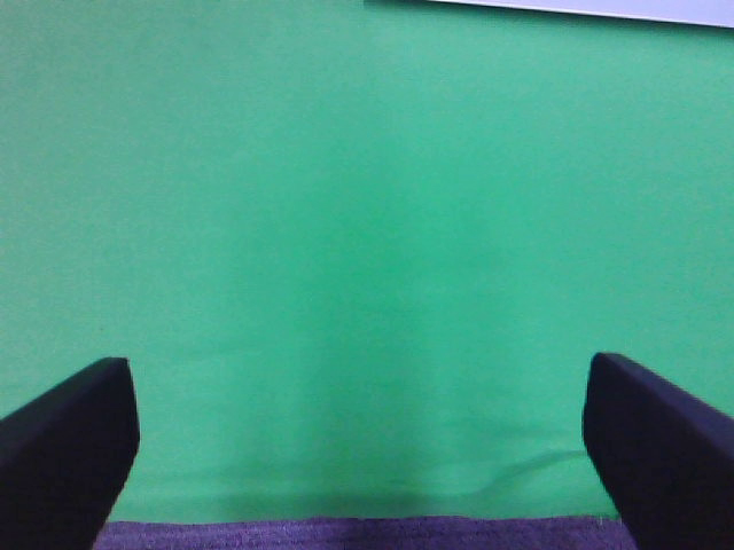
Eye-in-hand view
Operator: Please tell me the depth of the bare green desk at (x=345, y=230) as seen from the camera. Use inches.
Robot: roughly 14.1 in
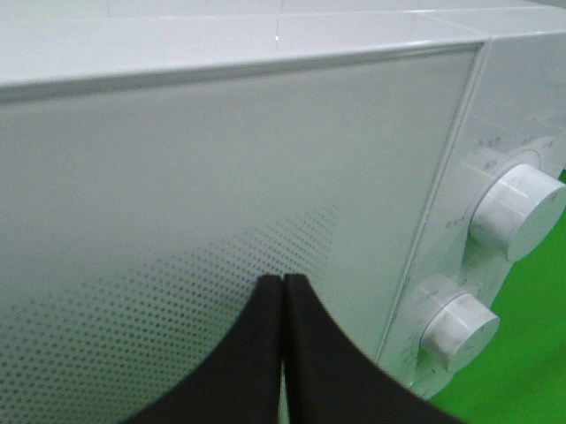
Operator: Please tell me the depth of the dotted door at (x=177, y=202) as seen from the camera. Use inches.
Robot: roughly 3.8 in
